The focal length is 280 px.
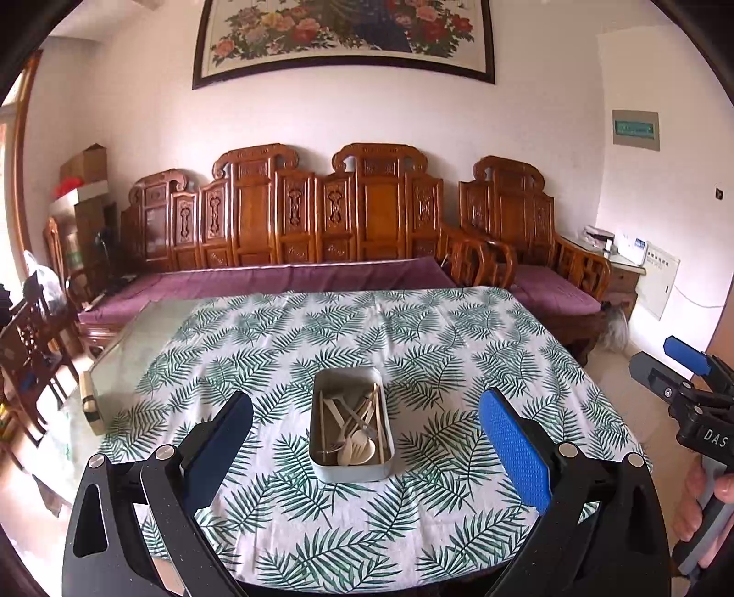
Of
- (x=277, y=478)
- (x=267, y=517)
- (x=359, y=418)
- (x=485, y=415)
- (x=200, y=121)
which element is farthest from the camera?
(x=200, y=121)

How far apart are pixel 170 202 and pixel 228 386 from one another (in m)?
1.481

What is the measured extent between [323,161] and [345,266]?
0.611 m

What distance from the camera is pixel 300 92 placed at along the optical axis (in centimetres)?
118.6

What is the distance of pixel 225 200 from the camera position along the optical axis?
1380 millimetres

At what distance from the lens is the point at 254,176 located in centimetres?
135.1

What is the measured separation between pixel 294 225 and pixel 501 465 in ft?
4.710

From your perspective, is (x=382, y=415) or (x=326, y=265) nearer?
(x=382, y=415)

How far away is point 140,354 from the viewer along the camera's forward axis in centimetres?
59.6

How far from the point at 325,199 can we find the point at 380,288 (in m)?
0.611

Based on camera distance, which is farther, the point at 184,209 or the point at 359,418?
the point at 184,209

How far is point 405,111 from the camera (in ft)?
4.198

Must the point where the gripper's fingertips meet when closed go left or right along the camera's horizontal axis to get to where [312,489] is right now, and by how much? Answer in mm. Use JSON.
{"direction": "left", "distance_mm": 81}

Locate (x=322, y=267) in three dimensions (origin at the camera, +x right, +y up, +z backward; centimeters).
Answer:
(-22.4, 22.6, -141.0)

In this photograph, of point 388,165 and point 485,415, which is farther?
point 388,165

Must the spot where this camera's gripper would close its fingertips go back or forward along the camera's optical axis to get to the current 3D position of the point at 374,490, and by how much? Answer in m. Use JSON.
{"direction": "forward", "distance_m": 0.227}

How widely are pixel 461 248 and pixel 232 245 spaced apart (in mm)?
1223

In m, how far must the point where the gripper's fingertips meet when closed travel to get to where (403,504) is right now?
0.321

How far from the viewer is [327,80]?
116.3 centimetres

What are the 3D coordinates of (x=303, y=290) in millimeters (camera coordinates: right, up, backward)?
(-276, 98, -1205)

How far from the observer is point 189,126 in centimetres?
118.1

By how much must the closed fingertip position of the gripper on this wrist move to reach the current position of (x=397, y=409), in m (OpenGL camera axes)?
(0.056, -0.146, -0.373)

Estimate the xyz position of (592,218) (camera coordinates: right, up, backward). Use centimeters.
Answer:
(173.0, 71.9, -156.3)

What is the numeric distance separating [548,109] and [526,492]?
2171 millimetres

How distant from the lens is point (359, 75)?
1.159 metres

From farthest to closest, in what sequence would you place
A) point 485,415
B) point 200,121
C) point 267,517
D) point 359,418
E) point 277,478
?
point 200,121, point 359,418, point 277,478, point 267,517, point 485,415

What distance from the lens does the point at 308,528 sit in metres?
0.298
